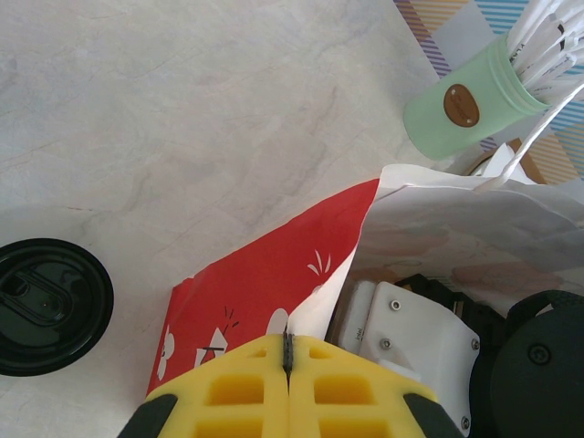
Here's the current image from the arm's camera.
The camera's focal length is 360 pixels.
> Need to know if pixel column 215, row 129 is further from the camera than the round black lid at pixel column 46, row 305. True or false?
true
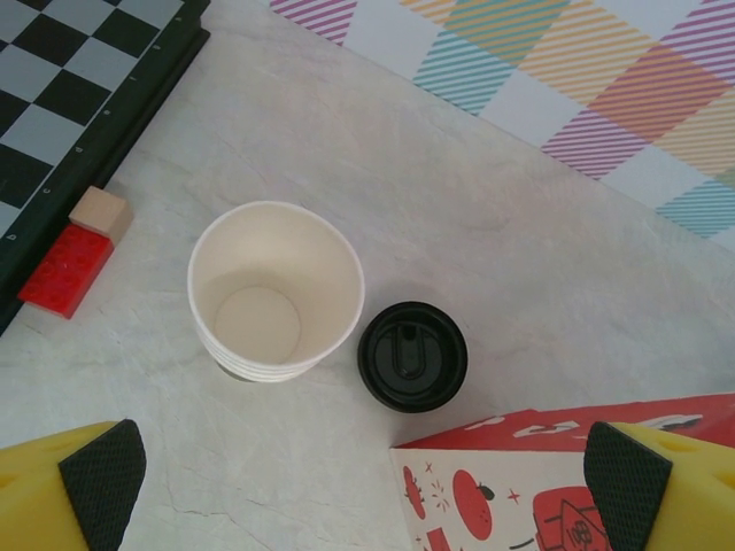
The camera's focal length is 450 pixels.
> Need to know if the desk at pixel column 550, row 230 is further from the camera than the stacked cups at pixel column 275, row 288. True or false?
true
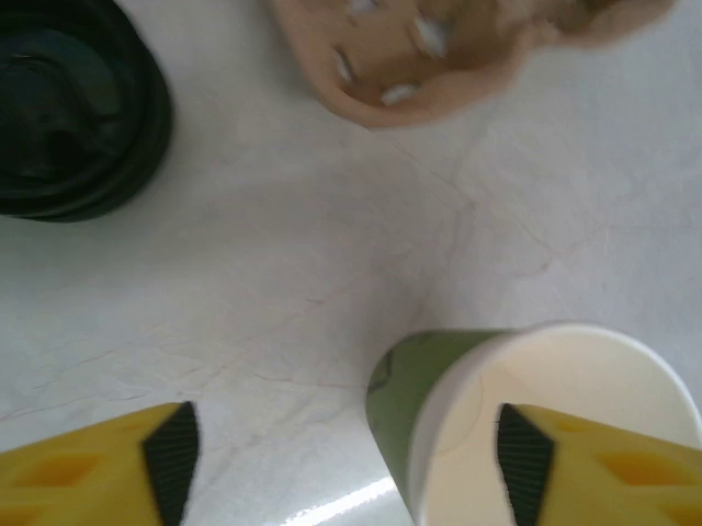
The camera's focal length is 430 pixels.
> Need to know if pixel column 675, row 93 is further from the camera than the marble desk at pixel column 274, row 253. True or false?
true
